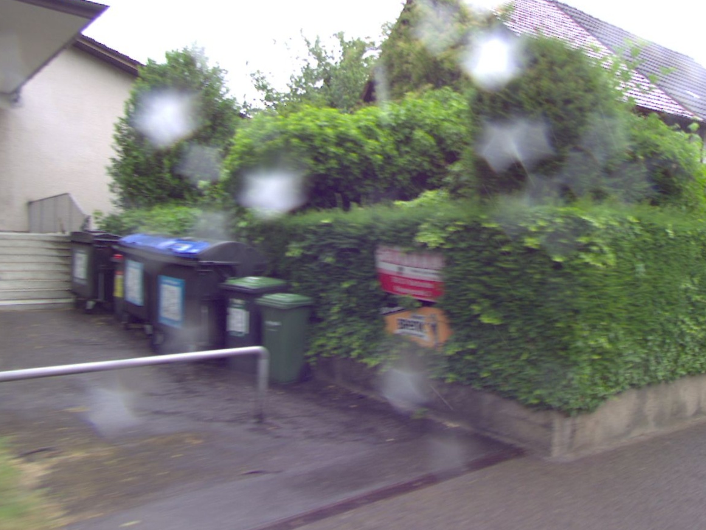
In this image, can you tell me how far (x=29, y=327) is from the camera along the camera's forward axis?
843 cm

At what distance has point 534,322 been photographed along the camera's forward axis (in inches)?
187

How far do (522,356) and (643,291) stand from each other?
1.19 m

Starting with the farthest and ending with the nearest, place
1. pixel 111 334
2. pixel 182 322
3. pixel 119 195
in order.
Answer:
pixel 119 195 > pixel 111 334 > pixel 182 322

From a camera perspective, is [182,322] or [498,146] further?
[182,322]

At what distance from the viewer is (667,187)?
21.1 feet

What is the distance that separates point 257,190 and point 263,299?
6.92 feet

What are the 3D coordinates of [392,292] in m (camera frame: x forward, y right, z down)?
(6.07, 0.39, 0.27)

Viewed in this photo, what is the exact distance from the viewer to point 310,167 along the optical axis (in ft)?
24.9

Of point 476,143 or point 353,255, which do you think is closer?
point 476,143

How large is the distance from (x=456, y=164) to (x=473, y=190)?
1.93ft

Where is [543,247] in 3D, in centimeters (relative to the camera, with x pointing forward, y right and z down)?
(466, 146, -13)

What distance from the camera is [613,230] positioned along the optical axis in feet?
15.5

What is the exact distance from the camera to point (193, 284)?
7.07 metres

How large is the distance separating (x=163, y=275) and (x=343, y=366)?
2643 millimetres

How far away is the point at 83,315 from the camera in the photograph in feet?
31.9

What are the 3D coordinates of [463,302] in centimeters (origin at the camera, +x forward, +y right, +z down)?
(518, 94, 31)

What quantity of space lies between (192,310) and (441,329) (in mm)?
3101

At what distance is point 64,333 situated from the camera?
823 cm

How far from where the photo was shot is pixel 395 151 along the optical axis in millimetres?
8046

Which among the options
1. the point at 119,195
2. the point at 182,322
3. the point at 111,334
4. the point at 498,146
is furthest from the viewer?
the point at 119,195

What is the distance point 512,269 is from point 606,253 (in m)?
0.69
